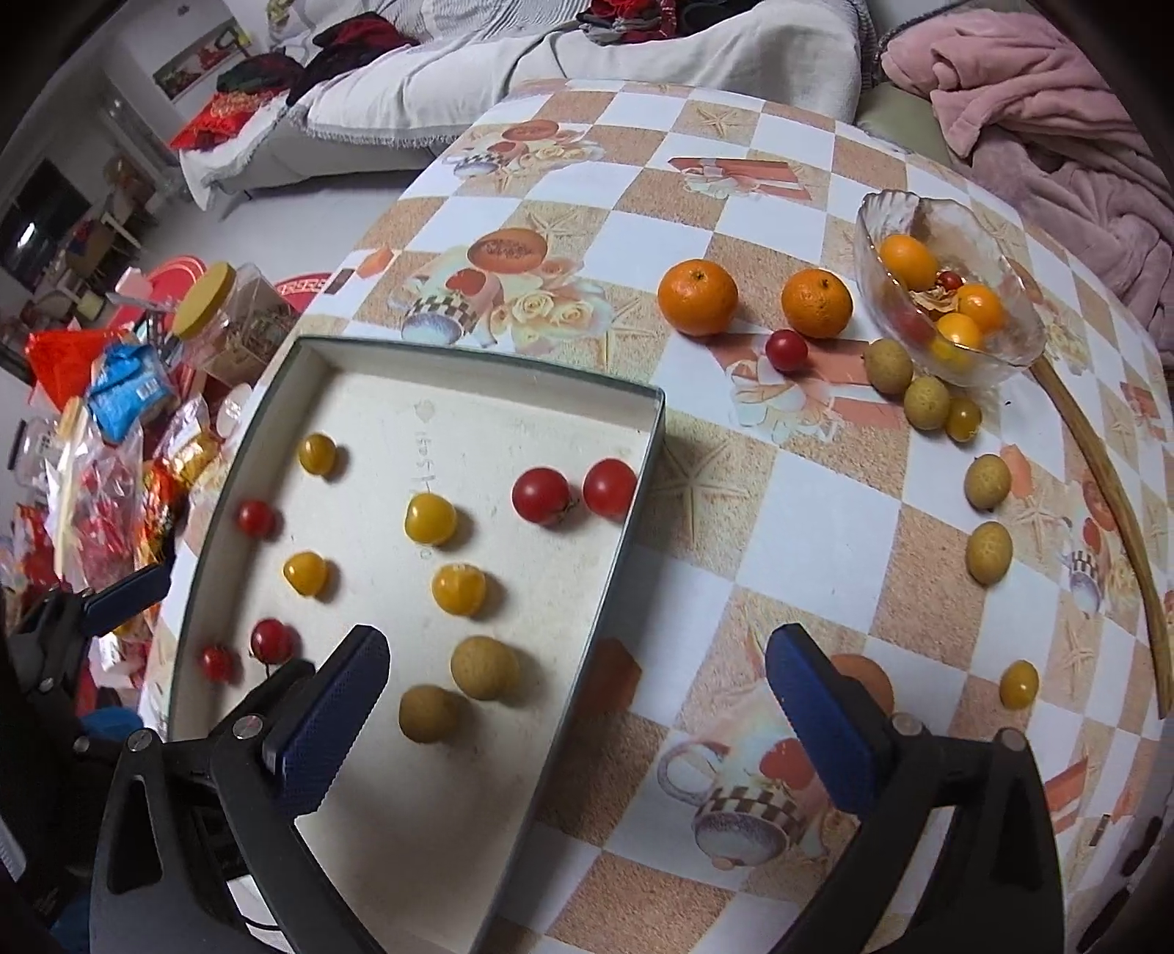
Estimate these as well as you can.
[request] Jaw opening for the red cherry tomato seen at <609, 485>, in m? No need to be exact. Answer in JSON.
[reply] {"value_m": 0.02}
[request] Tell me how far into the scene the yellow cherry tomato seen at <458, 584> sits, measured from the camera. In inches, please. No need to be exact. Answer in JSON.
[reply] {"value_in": 7}
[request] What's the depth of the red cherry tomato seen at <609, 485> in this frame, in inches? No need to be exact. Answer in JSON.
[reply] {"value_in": 7}
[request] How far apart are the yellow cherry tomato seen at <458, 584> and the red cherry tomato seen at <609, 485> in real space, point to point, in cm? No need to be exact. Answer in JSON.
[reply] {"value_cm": 7}
